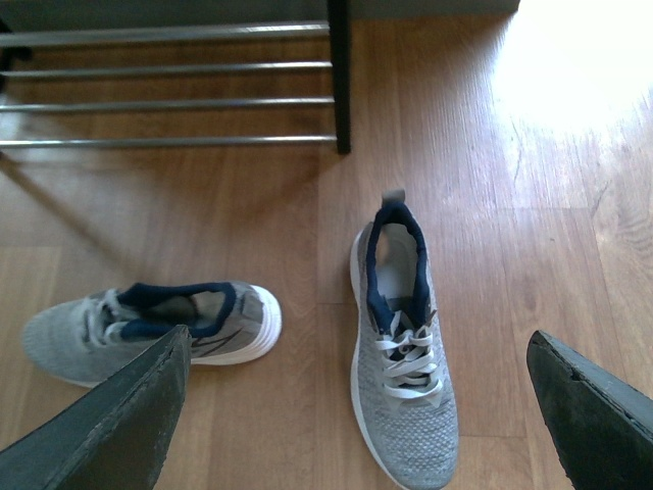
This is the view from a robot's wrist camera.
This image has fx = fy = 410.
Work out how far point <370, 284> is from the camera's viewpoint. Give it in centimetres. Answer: 36.1 centimetres.
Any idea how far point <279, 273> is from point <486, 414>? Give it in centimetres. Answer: 27.5 centimetres.
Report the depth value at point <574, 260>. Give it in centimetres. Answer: 47.3 centimetres.
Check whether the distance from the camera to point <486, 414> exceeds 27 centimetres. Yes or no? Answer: Yes.
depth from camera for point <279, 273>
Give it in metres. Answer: 0.488 metres.
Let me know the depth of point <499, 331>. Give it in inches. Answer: 17.7 inches.
